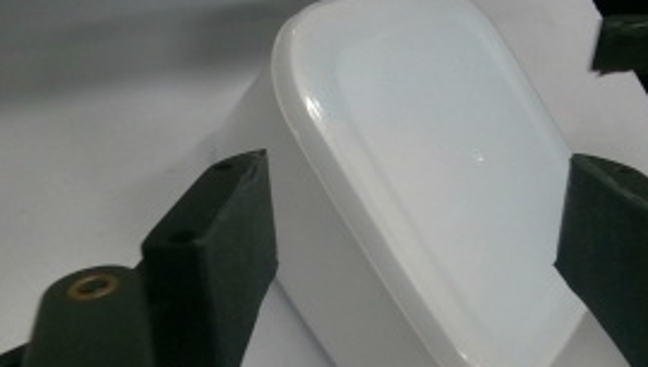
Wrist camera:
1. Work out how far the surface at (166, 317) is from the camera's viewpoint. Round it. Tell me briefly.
From the viewpoint of this photo, the surface at (166, 317) is 3 inches away.
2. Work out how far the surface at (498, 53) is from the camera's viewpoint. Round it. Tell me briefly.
From the viewpoint of this photo, the surface at (498, 53) is 8 inches away.
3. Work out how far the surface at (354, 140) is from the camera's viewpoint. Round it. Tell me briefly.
From the viewpoint of this photo, the surface at (354, 140) is 5 inches away.
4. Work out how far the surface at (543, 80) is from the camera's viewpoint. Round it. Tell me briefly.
From the viewpoint of this photo, the surface at (543, 80) is 14 inches away.
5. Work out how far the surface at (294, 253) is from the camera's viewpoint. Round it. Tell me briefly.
From the viewpoint of this photo, the surface at (294, 253) is 7 inches away.
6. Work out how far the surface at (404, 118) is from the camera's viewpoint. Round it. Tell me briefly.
From the viewpoint of this photo, the surface at (404, 118) is 6 inches away.
